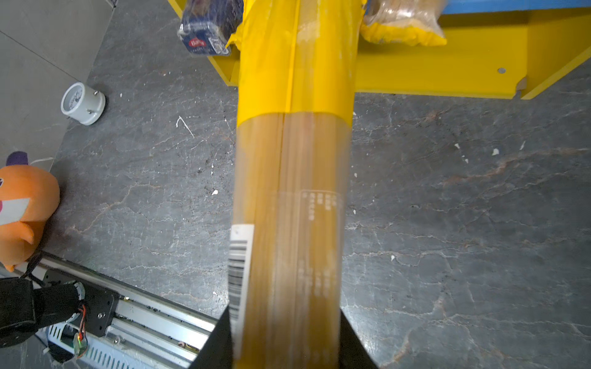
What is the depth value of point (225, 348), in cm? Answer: Looks like 6.3 cm.
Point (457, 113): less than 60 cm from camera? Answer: yes
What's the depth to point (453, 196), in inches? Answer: Point (453, 196) sits about 11.8 in away.
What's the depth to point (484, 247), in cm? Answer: The depth is 27.9 cm.
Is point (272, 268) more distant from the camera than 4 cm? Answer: yes
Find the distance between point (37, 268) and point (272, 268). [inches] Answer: I'd say 27.2 in.
